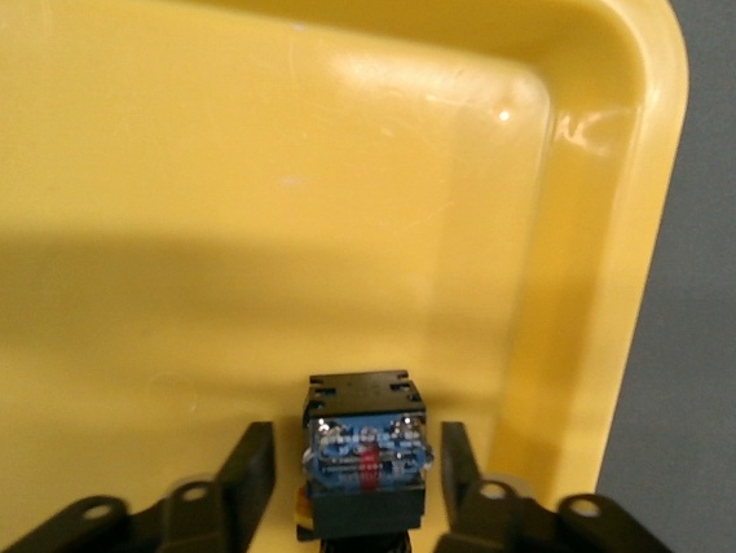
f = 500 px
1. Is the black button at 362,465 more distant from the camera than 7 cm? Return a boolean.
True
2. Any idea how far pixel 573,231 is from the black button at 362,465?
~9.1 cm
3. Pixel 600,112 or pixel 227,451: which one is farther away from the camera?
I'd go with pixel 227,451.
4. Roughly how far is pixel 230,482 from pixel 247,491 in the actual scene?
Around 1.1 cm.
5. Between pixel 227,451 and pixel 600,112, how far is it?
roughly 15.3 cm
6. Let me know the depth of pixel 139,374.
15.4 cm or so.
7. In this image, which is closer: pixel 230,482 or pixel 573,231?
Pretty sure it's pixel 230,482.
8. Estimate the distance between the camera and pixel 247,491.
13.2 cm from the camera.
